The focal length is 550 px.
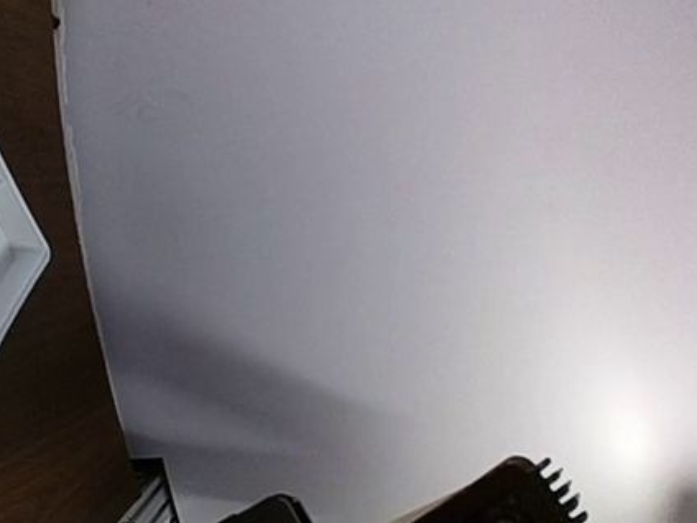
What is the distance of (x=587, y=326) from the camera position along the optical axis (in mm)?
659

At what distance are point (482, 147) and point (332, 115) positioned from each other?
18.3cm

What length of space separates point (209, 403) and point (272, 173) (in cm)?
30.6

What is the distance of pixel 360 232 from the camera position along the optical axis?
0.66 m

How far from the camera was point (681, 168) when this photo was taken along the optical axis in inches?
25.05

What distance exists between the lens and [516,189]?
2.133 feet

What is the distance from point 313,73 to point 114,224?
318 millimetres

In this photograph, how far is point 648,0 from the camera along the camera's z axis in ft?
2.04

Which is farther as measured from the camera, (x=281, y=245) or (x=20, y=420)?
(x=281, y=245)

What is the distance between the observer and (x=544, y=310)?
0.66 m

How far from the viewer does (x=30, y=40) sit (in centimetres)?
54.0

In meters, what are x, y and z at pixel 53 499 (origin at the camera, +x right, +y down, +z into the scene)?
(-0.288, 0.228, 0.451)

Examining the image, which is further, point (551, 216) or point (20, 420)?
point (551, 216)

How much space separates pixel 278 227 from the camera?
0.67 meters

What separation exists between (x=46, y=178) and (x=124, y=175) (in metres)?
0.13

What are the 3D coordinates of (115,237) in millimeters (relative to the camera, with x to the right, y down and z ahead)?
(-301, -34, 677)

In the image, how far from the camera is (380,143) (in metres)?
0.65

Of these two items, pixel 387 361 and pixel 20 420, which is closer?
pixel 20 420

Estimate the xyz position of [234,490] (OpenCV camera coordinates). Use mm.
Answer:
(-154, 311, 696)

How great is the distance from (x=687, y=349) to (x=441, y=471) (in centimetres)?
37.8

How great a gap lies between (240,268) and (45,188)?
255 mm
